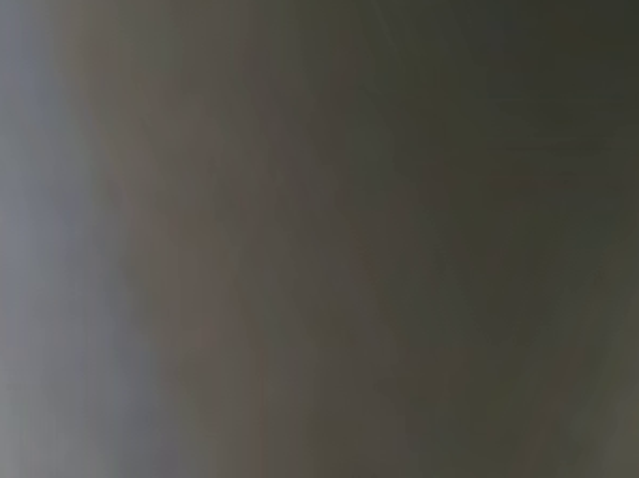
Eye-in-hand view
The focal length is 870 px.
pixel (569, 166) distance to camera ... 4.5 cm.
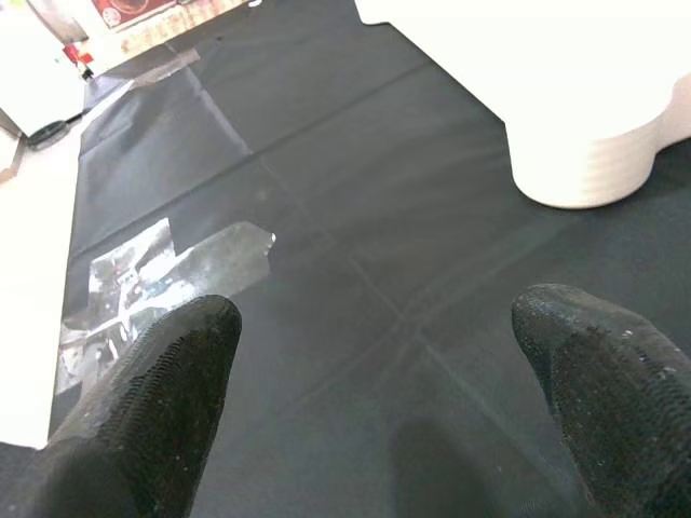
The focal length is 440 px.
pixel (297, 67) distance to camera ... 43.6 cm.
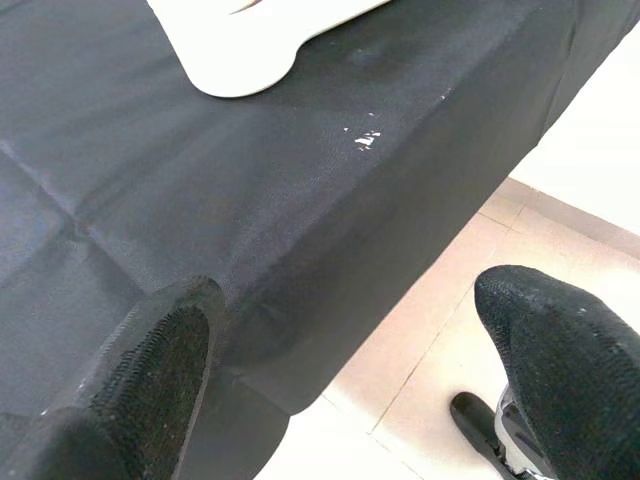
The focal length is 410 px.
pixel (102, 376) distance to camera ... 6.1 cm.
